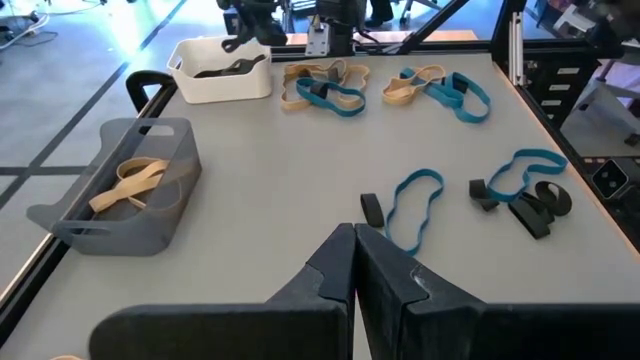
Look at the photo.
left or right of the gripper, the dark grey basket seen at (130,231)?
left
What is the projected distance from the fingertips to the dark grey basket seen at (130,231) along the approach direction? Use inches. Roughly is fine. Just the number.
9
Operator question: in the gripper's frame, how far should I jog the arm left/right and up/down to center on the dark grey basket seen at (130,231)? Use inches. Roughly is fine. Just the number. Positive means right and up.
[-9, -5]
